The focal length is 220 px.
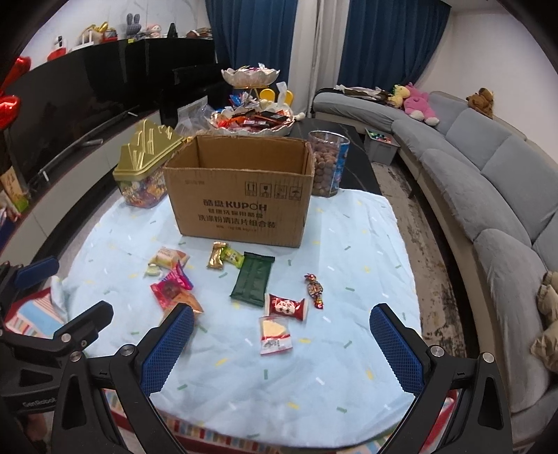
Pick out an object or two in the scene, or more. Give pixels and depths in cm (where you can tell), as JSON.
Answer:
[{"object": "gold packet", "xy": [216, 256], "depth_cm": 35.5}, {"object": "light blue cloth", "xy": [349, 349], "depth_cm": 26.6}, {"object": "dark green bar", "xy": [253, 279], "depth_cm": 33.0}, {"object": "clear packet", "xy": [274, 335]}, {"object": "tiered snack tray", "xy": [251, 115]}, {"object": "grey sofa", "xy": [488, 175]}]

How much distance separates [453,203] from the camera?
730 mm

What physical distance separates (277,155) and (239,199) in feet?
0.492

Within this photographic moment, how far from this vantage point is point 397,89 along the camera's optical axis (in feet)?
5.781

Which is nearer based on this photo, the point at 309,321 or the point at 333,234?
the point at 309,321

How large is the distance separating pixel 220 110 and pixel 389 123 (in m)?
1.526

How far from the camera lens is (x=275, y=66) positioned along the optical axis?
1894 mm

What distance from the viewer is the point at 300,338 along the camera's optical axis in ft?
0.910

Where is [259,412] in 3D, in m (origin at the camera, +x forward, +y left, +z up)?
(0.201, 0.027, -0.212)

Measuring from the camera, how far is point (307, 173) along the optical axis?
34.8 cm

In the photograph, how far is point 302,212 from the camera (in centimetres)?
32.6

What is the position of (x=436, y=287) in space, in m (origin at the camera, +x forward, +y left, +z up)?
(0.807, -0.729, -0.223)

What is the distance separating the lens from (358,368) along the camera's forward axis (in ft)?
0.808

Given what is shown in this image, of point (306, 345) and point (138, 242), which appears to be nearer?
point (306, 345)

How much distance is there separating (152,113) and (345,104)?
164.3cm

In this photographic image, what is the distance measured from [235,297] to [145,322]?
153 mm

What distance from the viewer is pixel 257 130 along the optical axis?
0.565 metres

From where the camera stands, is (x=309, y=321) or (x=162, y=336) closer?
(x=162, y=336)
